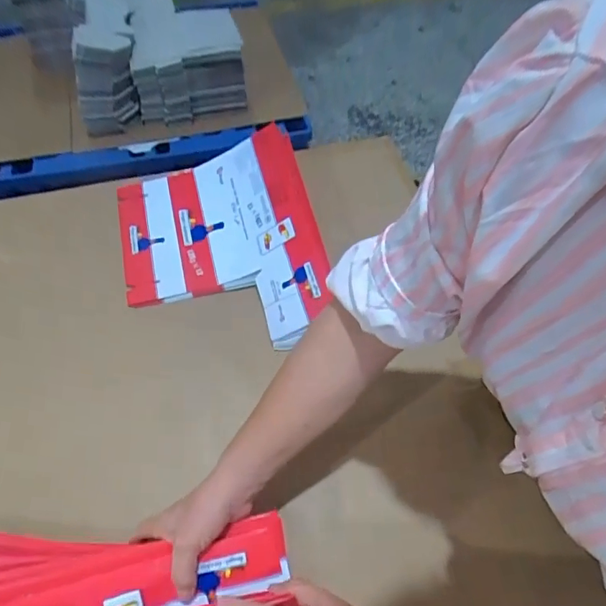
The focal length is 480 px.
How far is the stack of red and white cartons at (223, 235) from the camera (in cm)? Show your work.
Edges: (274, 124), (274, 349)
Physical size: about 34.7 cm
Apparent size = 349 - 124 = 225 px
Depth = focal length * physical size / apparent size = 480 * 34.7 / 225 = 74.0 cm
